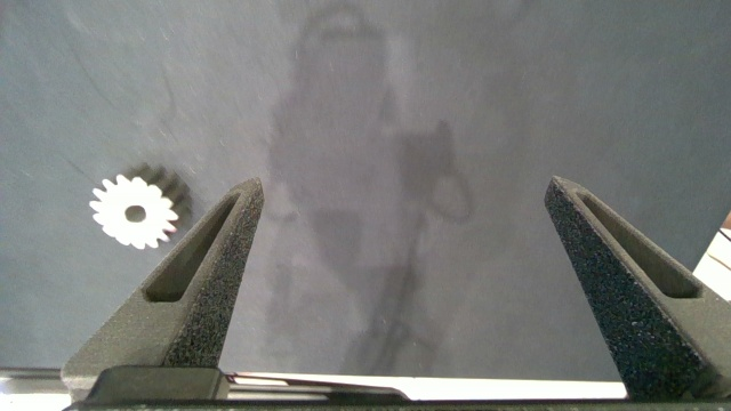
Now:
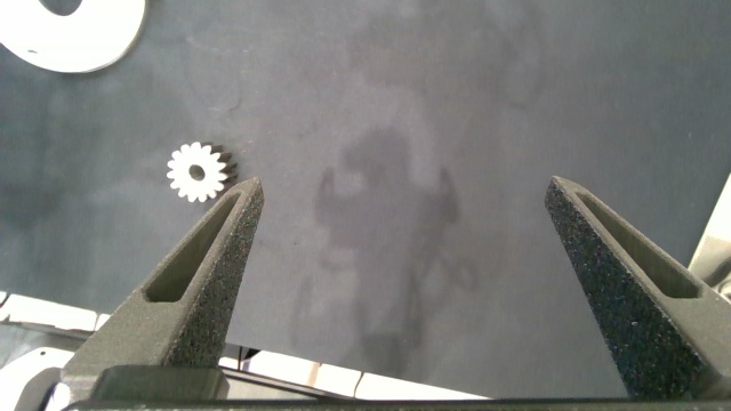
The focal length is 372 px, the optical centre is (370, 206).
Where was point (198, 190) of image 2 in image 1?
[143, 234]
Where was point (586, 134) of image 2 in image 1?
[621, 103]
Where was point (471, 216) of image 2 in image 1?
[482, 213]
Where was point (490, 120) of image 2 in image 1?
[505, 97]
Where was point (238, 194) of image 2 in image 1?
on the gripper
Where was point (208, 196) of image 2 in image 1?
[160, 241]
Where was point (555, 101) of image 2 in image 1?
[586, 64]
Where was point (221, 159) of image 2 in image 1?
[162, 193]
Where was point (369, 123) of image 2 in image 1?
[351, 117]
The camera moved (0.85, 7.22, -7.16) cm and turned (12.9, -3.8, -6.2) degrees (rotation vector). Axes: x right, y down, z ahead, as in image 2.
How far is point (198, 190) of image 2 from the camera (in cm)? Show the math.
Same point in image 1: (143, 234)
Lens distortion: small
Corrected for the turn = (143, 234) rotated by (-12.9, 3.8, 6.2) degrees = (162, 294)
Disparity in y = 294 - 190 = 104 px
Pixels from centre = 294 - 206 = 88 px
Depth = (focal length × move down - pixels from centre × move ahead) / disparity = (372 × 7.22 - 88 × (-7.16)) / 104 = (2685.84 - (-630.08)) / 104 = 3315.92 / 104 = 31.9 cm
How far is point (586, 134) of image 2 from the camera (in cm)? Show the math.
Same point in image 1: (621, 103)
Lens distortion: small
Corrected for the turn = (621, 103) rotated by (-12.9, 3.8, 6.2) degrees = (656, 216)
Disparity in y = 216 - 134 = 82 px
Pixels from centre = 216 - 206 = 10 px
Depth = (focal length × move down - pixels from centre × move ahead) / disparity = (372 × 7.22 - 10 × (-7.16)) / 82 = (2685.84 - (-71.6)) / 82 = 2757.44 / 82 = 33.6 cm
